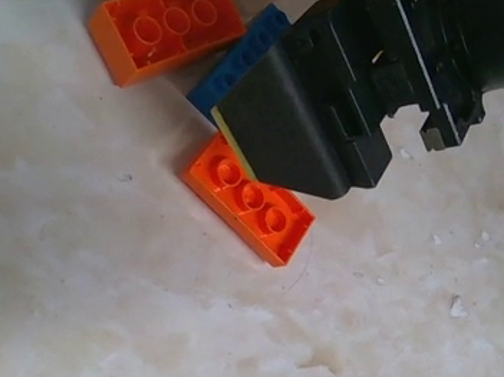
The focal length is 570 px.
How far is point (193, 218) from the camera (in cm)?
25.6
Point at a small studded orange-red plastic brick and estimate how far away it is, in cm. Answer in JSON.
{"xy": [148, 33], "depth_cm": 24.2}
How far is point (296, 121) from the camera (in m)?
0.19
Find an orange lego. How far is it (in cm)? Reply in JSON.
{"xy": [266, 214], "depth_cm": 26.1}
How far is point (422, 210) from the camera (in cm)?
33.4
